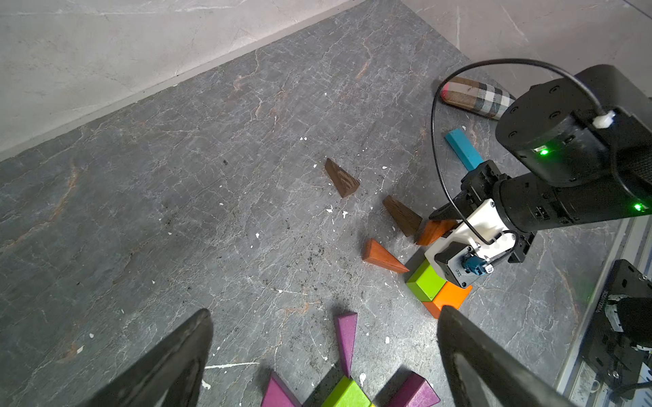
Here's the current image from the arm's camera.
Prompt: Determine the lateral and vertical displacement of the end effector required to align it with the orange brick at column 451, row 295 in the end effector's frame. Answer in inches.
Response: right: 6.6, down: 6.3

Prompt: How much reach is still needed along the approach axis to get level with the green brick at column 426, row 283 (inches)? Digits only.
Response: 6.2

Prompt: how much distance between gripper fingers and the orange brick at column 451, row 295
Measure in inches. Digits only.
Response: 10.9

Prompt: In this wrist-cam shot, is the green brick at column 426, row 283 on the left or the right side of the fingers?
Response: right

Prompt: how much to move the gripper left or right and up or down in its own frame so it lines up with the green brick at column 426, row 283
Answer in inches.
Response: right: 5.3, down: 5.8

